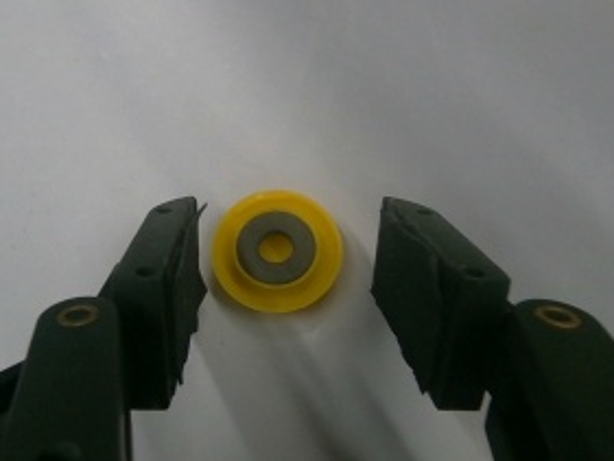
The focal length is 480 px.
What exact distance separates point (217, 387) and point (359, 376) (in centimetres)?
3.1

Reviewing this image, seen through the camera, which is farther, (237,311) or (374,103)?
(374,103)

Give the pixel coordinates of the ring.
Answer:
(276, 250)

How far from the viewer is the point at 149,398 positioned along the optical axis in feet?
0.241

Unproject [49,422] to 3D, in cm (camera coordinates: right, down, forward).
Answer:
(-2.9, 2.1, 4.9)

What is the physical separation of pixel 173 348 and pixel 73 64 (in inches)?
4.02

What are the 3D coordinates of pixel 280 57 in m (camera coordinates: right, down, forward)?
(-0.008, -0.049, 0.135)

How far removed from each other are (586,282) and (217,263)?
0.272 feet

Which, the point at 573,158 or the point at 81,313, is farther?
the point at 573,158

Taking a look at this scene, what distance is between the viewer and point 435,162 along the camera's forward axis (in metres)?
0.124

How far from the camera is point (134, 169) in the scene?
4.75 inches

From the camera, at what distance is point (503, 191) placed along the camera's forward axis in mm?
121

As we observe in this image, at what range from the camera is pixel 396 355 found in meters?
0.107

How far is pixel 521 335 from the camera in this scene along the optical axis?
6.8 cm

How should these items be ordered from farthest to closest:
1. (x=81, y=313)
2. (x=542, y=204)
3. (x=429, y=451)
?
(x=542, y=204) → (x=429, y=451) → (x=81, y=313)

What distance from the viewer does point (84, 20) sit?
0.139 metres

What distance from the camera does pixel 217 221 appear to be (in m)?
0.116

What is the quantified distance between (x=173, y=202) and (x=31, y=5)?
96mm
